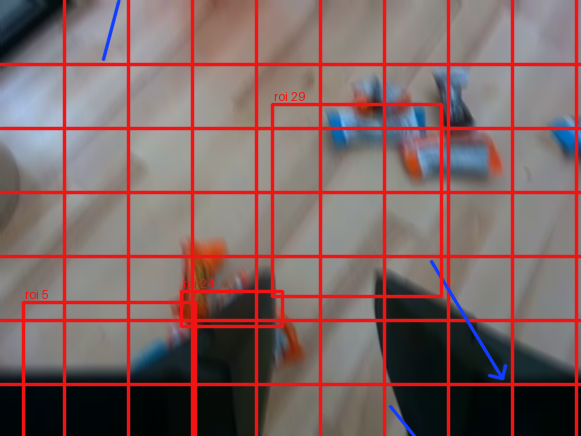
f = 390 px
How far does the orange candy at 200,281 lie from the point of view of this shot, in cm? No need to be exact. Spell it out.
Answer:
twenty-nine centimetres
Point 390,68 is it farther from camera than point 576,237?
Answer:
yep
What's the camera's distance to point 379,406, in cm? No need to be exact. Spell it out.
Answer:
twenty-eight centimetres
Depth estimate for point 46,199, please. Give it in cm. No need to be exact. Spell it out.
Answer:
thirty-five centimetres
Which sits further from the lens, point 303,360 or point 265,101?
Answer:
point 265,101
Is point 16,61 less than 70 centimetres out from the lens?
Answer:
yep
